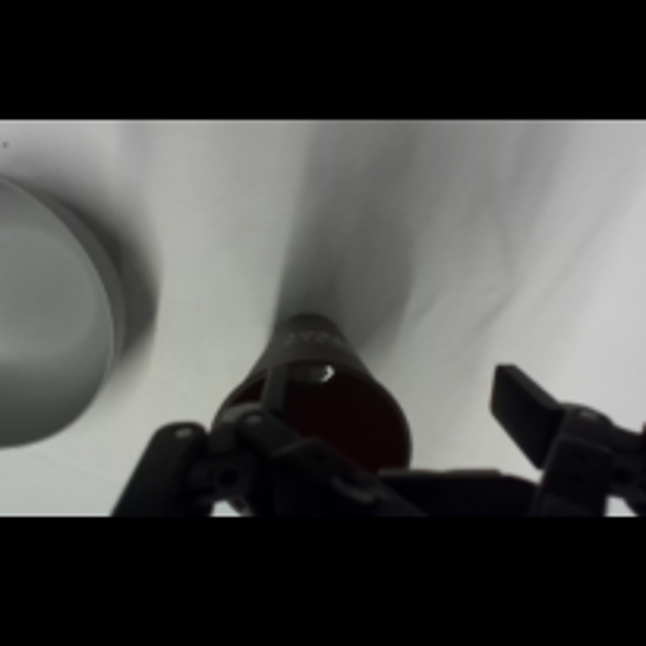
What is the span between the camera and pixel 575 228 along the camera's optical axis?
27.4cm

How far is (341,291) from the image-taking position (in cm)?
28.2

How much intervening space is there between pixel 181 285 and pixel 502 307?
240 millimetres

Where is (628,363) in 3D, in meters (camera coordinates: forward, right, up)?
(0.307, 0.247, -0.033)

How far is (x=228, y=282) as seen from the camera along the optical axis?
0.28 m

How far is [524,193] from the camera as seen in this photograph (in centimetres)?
26.6

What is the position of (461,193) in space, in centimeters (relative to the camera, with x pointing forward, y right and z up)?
(26.5, 9.6, 9.0)

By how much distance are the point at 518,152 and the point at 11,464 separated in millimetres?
458

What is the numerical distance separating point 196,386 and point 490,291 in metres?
0.24

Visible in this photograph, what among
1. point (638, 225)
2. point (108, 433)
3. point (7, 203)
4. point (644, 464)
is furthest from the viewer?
point (108, 433)

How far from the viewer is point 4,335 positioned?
10.99 inches

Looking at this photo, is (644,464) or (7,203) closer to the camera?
(644,464)

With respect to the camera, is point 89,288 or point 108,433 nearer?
point 89,288

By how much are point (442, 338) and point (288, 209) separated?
151mm

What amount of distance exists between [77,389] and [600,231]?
0.39 metres

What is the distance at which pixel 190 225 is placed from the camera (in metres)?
0.27

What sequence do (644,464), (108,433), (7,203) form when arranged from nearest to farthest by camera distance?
(644,464), (7,203), (108,433)

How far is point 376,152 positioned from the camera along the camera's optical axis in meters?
0.26

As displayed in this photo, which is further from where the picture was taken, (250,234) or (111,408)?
(111,408)

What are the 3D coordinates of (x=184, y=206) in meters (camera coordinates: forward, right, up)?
(0.262, -0.095, 0.080)

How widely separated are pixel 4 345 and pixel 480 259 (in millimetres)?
354

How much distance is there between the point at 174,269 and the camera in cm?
27.4

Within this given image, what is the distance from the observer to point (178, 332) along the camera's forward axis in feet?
0.94
